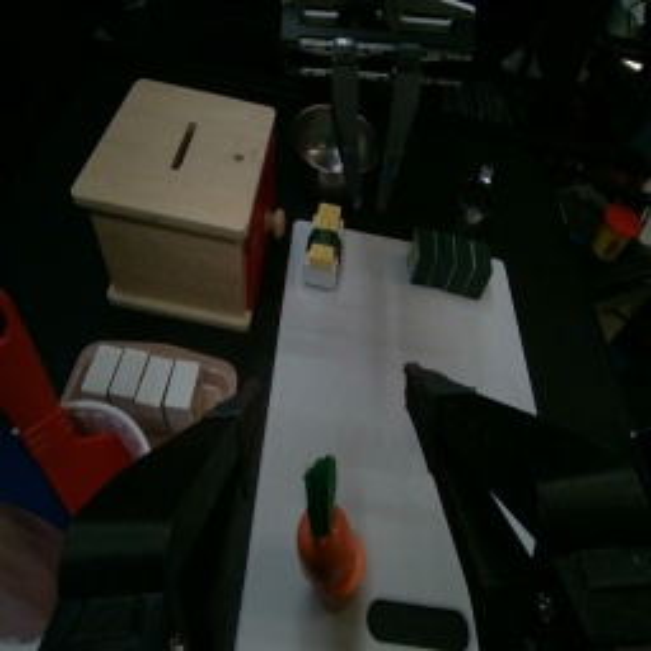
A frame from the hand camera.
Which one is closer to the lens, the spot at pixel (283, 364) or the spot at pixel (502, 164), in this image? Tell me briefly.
The spot at pixel (283, 364), it seems.
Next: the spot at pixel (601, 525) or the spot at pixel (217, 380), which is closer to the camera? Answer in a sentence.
That's the spot at pixel (601, 525).
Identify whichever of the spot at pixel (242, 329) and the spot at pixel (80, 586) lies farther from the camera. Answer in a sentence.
It would be the spot at pixel (242, 329).
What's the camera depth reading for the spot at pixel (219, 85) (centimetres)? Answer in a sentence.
It's roughly 60.6 cm from the lens.
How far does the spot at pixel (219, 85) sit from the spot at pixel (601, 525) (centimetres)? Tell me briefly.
Around 65.2 cm, point to point.
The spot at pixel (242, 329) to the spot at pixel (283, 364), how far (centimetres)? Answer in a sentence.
I'd say 5.2 cm.
